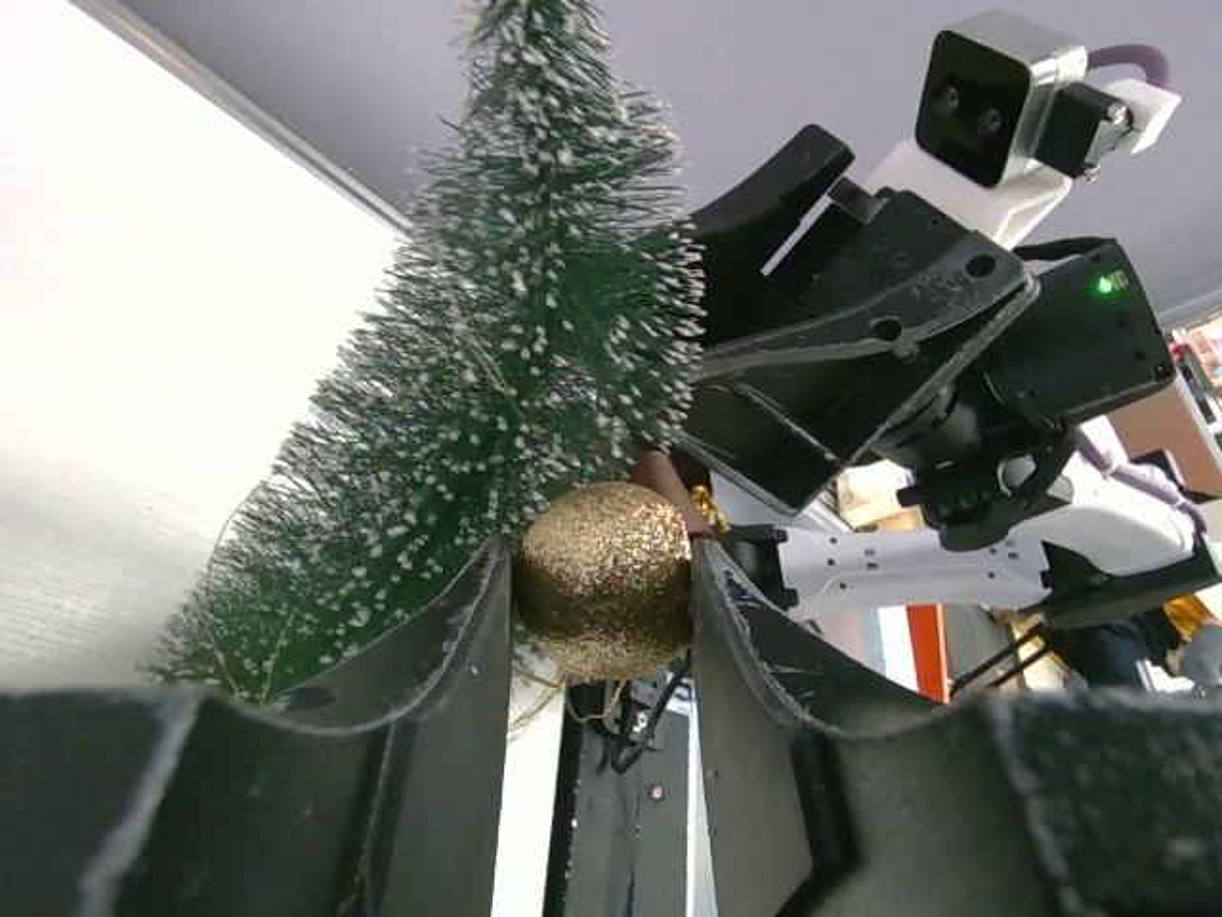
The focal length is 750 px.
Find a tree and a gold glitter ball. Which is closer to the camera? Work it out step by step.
Tree: at (527, 333), depth ≈ 17.5 cm
Gold glitter ball: at (604, 558), depth ≈ 13.8 cm
Comparison: 13.8 < 17.5
Answer: gold glitter ball
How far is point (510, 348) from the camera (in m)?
0.18
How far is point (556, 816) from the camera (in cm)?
50.8
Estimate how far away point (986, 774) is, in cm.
3.6
